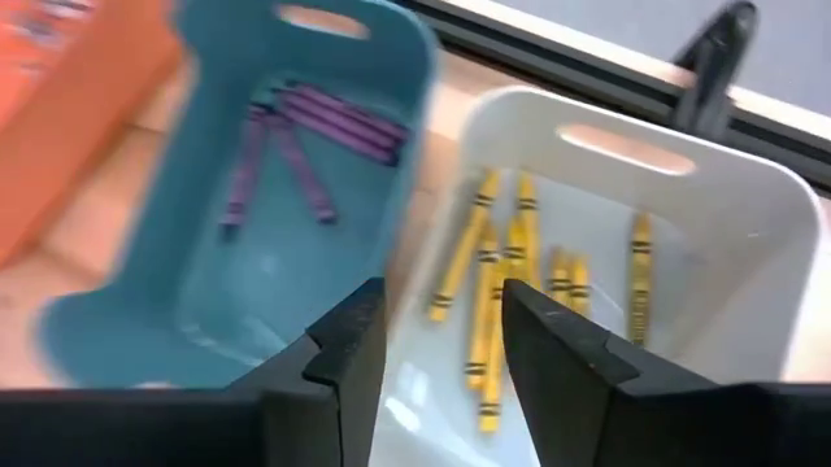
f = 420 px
Suppose the picture is rotated 270 degrees clockwise. Is the teal bin at (196, 299) then in the top or bottom half?
a) top
b) bottom
b
Measured horizontally, which side edge of the photo is a longer distance from the teal bin at (196, 299): right or left?
a) right
b) left
a
